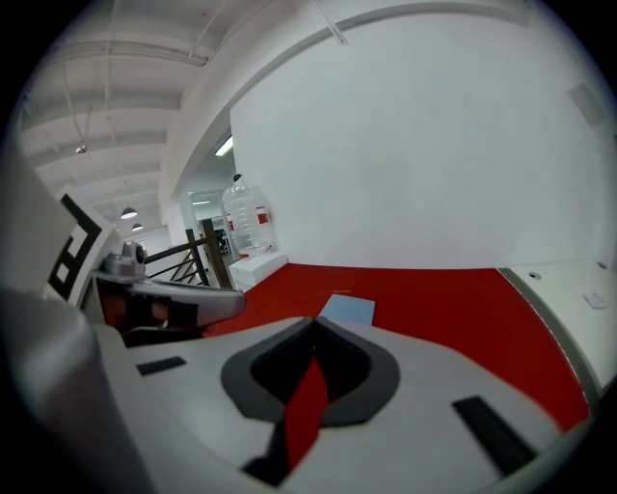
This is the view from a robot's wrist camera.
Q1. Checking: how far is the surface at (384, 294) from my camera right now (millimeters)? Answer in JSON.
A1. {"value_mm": 471}

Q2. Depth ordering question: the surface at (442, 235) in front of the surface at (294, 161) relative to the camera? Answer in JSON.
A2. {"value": true}

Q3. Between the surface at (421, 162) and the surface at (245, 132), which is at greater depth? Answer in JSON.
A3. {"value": "surface at (245, 132)"}

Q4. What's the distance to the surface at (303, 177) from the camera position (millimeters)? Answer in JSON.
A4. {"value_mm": 722}

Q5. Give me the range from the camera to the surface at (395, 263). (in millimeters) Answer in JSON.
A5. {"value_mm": 608}

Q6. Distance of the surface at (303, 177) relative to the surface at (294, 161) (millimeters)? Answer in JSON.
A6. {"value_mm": 105}

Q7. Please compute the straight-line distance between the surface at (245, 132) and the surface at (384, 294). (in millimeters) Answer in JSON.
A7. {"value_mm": 1280}

